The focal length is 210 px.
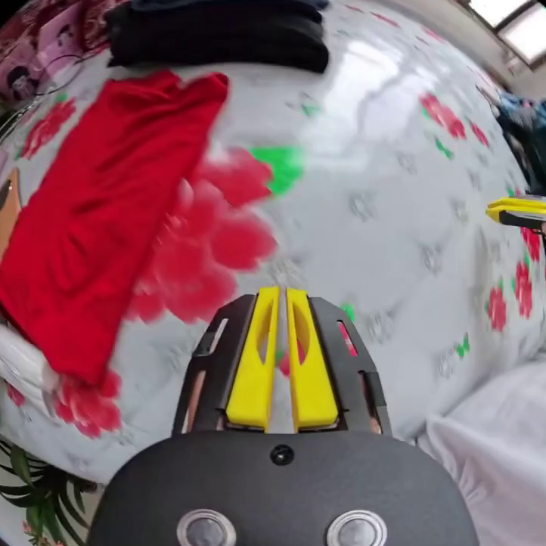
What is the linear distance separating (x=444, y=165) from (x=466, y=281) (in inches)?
7.56

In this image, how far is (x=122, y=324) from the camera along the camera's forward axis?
17.0cm

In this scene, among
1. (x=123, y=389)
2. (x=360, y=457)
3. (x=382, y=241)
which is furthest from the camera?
(x=382, y=241)

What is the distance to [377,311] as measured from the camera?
0.198 m

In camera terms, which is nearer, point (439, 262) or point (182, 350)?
point (182, 350)

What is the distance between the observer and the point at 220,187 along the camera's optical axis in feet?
0.647

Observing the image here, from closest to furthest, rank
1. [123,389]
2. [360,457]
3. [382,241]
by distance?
[360,457] < [123,389] < [382,241]

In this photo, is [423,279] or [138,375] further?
[423,279]

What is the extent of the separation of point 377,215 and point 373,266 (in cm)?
6.0

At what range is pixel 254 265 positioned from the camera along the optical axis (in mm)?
191

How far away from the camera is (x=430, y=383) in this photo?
18.8cm

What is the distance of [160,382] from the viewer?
165mm

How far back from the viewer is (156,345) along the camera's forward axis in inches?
6.73

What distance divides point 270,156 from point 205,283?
14.8 centimetres

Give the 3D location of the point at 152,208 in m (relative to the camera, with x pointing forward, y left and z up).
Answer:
(0.174, 0.111, 0.060)

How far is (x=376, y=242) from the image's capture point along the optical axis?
20.9cm

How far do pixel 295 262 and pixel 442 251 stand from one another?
0.203 m

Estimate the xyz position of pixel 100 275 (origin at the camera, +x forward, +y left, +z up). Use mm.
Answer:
(159, 158, 1)

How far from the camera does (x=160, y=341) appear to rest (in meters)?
0.172

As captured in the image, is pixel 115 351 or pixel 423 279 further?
pixel 423 279

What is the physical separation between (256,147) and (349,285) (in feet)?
0.577

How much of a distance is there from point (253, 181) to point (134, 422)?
10.64 inches

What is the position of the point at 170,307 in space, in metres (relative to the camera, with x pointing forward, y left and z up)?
(0.178, 0.093, -0.030)
